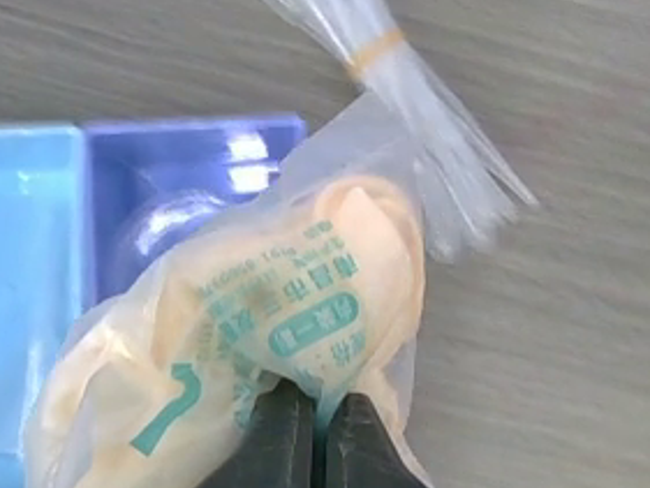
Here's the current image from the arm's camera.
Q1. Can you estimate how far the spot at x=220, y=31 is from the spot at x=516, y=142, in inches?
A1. 5.1 inches

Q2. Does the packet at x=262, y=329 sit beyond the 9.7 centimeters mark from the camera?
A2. yes

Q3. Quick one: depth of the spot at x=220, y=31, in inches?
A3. 14.9 inches

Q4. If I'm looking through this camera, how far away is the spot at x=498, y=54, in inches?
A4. 14.8 inches

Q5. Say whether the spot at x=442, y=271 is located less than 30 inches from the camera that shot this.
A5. yes

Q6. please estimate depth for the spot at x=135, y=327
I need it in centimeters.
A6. 13.2 centimeters

